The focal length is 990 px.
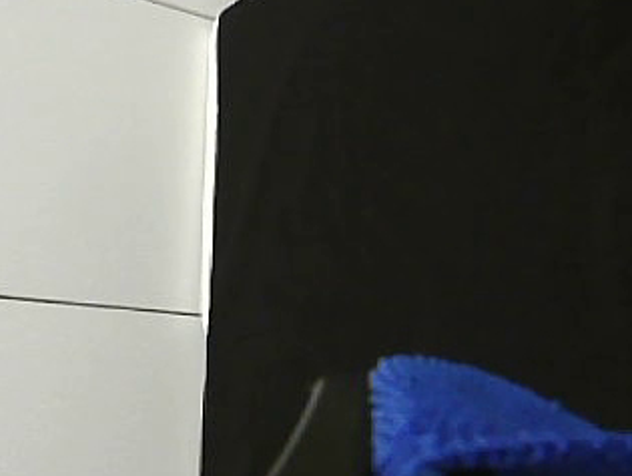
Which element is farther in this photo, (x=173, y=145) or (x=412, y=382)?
(x=173, y=145)

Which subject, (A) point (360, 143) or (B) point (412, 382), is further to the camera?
(A) point (360, 143)

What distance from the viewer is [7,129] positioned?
0.999 meters

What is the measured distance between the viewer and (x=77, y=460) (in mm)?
893

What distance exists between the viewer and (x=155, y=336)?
0.977 meters

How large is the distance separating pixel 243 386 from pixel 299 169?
22.5 centimetres

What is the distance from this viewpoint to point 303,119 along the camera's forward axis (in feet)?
3.317

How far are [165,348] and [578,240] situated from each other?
0.448 m

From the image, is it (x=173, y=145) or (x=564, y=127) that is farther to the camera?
(x=173, y=145)

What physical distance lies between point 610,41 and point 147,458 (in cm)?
55.2

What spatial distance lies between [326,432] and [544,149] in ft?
2.177

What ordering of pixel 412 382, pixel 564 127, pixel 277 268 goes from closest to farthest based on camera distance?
pixel 412 382
pixel 564 127
pixel 277 268

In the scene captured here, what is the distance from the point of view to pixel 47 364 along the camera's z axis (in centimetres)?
90.8

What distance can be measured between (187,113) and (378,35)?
305 mm

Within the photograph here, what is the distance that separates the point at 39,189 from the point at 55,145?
2.27 inches

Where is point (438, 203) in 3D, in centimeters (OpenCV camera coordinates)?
(10.2, -2.8, 82.2)

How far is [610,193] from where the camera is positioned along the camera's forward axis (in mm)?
682

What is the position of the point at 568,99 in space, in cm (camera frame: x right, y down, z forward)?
(18.8, -10.3, 72.5)

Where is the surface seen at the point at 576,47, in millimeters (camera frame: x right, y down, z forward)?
(195, -142, 725)

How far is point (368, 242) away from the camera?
2.917 feet

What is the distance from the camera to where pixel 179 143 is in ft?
3.676

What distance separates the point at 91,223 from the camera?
39.54 inches

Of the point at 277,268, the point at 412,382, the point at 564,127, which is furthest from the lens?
the point at 277,268
